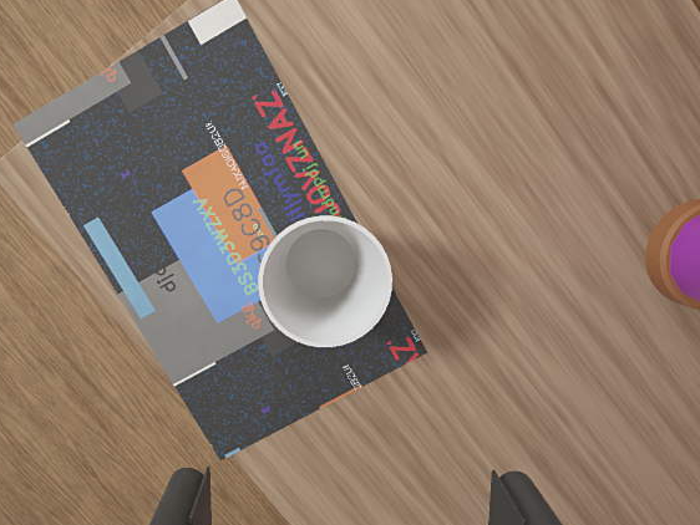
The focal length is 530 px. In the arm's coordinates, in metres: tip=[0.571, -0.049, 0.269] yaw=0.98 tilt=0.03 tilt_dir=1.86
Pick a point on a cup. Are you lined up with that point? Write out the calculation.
Cup: pixel (325, 281)
Where the gripper would land: (317, 281)
Error right in the image ~ 0.006 m
Error up in the image ~ -0.001 m
Image right, in the arm's axes = (cos(yaw), sin(yaw)) = (cos(0.98), sin(0.98)) = (0.557, 0.830)
Image up, in the arm's axes = (-sin(yaw), cos(yaw)) = (-0.830, 0.557)
Move = error right * image right + error up * image up = 0.006 * (0.557, 0.830) + (-0.001) * (-0.830, 0.557) = (0.004, 0.004) m
New position = tip + move = (0.571, -0.049) + (0.004, 0.004) = (0.575, -0.045) m
Length of the move = sqrt(0.004**2 + 0.004**2) = 0.006 m
Lined up (within 0.02 m)? 0.006 < 0.02, so yes
